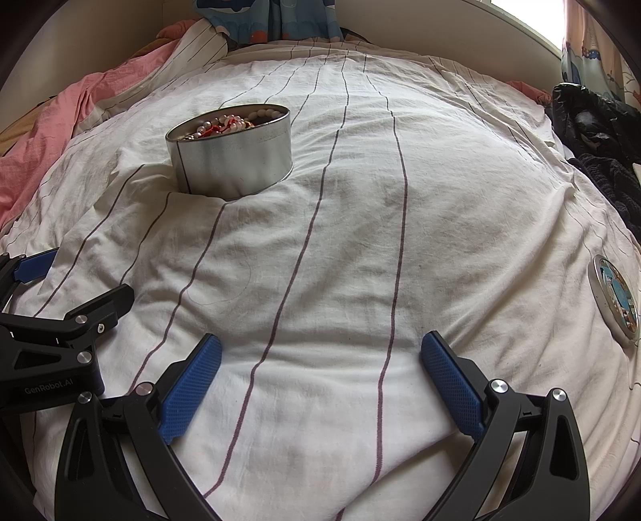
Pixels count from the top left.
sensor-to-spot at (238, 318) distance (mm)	112
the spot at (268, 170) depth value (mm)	158
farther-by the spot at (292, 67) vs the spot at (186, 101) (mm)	178
